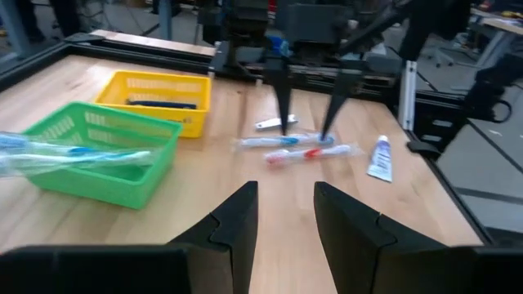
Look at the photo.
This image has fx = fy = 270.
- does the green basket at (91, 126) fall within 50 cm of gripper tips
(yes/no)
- Yes
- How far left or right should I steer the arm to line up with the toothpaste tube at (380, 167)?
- Something like 17.5 cm to the right.
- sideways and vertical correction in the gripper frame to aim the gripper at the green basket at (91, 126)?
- It's 24.2 cm to the left and 3.6 cm down in the gripper's frame.
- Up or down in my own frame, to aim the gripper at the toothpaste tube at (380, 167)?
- Move down.
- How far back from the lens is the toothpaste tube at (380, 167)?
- 42.0 cm or so.
